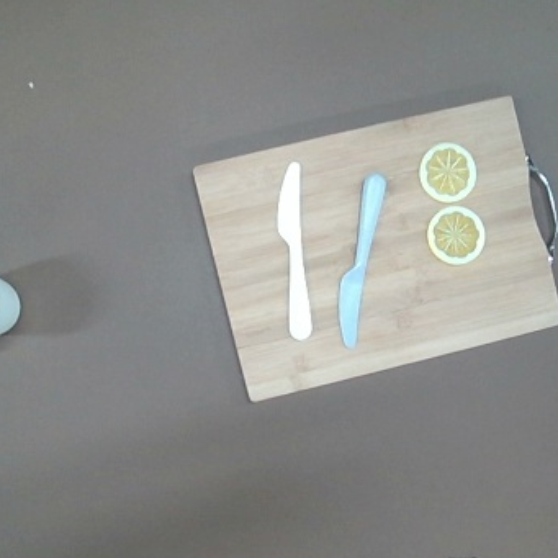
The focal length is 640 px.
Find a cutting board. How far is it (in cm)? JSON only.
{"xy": [378, 249], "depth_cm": 62.6}
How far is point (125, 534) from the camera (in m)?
0.632
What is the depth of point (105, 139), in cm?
62.2
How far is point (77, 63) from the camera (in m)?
0.619
